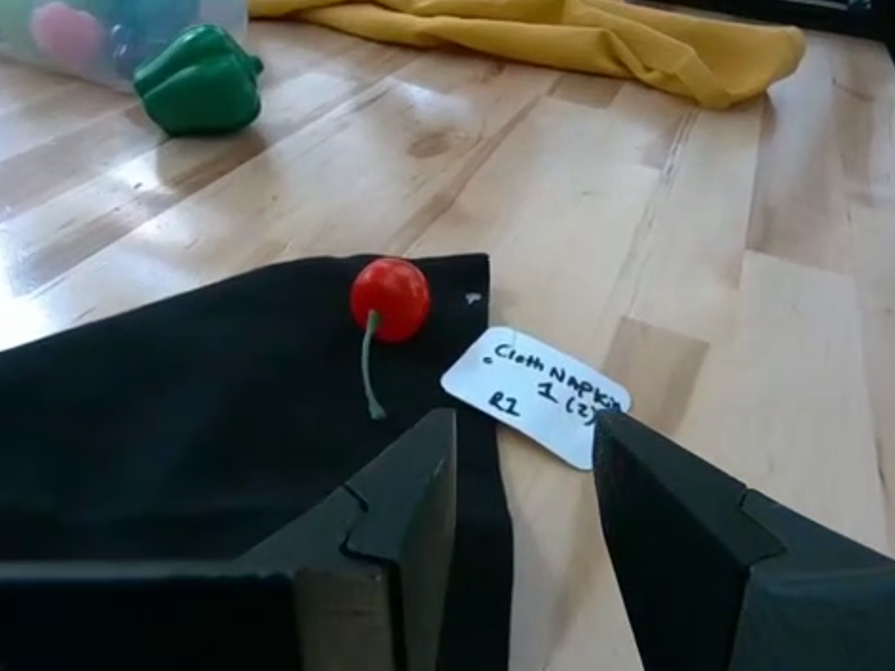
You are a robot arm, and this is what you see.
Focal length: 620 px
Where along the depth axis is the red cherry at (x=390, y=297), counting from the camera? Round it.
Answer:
0.18 meters
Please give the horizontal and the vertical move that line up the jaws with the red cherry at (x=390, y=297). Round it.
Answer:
0.04 meters left; 0.00 meters up
